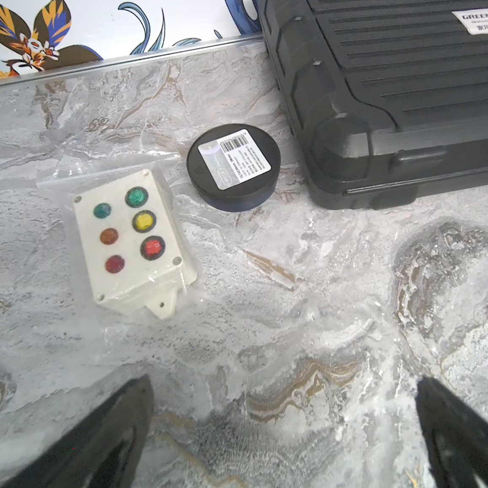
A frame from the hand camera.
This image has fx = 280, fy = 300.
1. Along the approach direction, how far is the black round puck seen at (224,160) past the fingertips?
Approx. 18.9 centimeters.
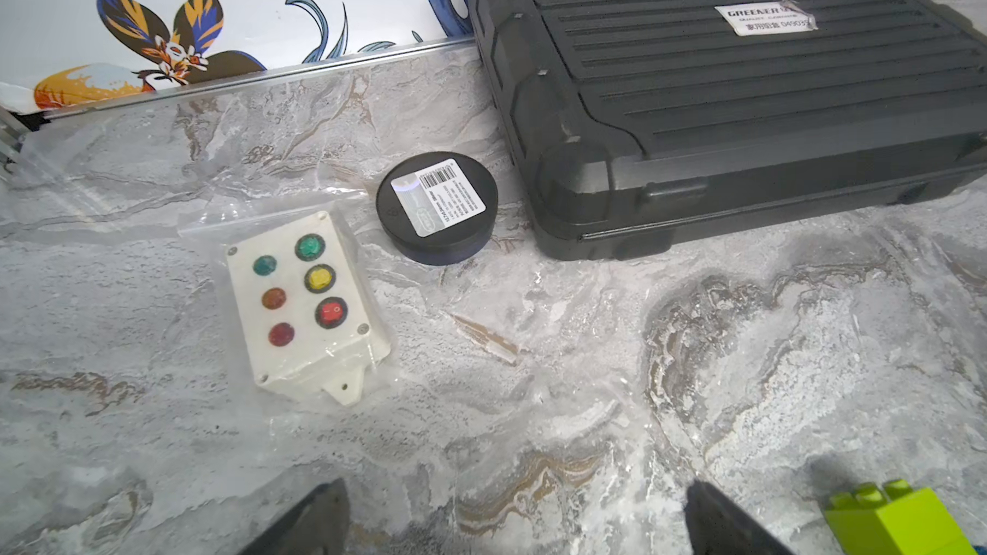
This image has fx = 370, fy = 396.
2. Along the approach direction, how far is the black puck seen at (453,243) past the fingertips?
Approx. 16.2 centimeters.
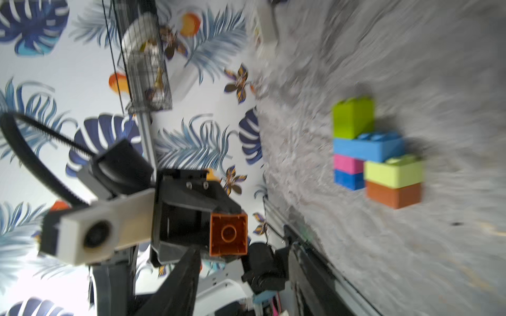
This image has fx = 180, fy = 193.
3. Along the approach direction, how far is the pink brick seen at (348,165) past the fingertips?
Approx. 12.9 centimeters.
